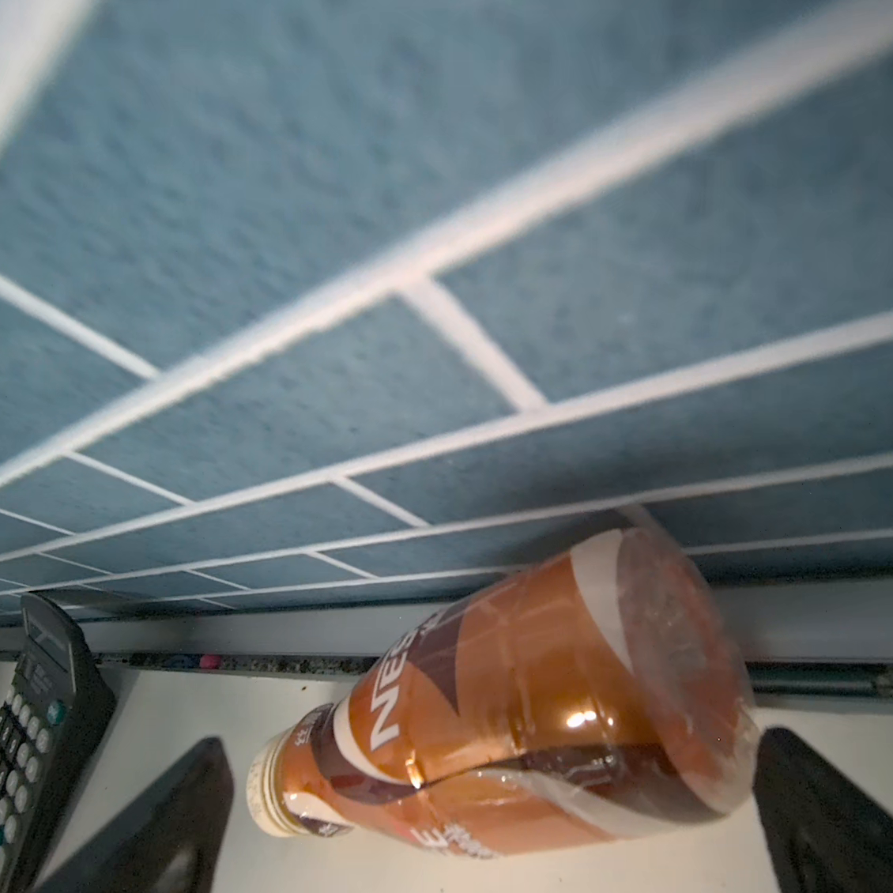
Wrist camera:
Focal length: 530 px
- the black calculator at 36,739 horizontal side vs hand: left
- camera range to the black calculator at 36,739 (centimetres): 31.1
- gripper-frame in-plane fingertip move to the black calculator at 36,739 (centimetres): 26.0 to the left / 19.0 down
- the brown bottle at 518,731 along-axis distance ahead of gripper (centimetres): 1.0
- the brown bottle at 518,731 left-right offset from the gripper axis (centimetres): 0.7 to the right
